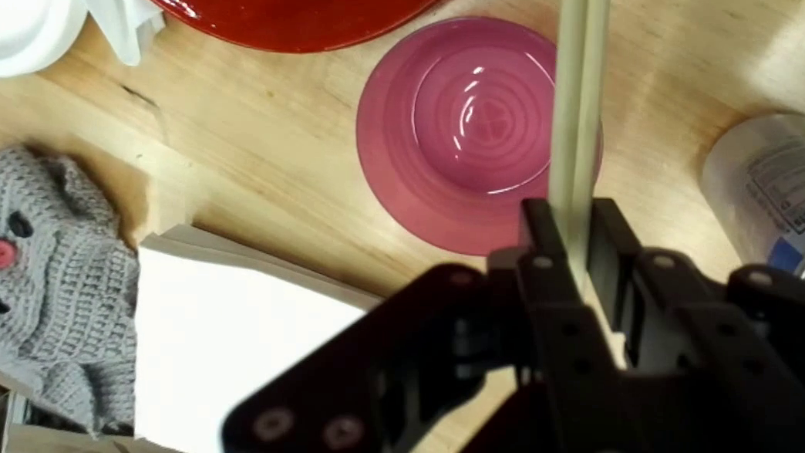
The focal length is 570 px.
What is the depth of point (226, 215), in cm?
36.9
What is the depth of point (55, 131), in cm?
37.0
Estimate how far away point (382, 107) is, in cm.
28.5
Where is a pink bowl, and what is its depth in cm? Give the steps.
Position in the image: (456, 104)
Edge pixels: (446, 249), (461, 18)
Size in the image = √((461 - 446)² + (249 - 18)²) = 231 px
True size ≈ 11.9 cm
Depth = focal length · true size / size in the image = 570 · 11.9 / 231 = 29.4 cm
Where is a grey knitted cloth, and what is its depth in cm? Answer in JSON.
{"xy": [55, 301], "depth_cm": 37.9}
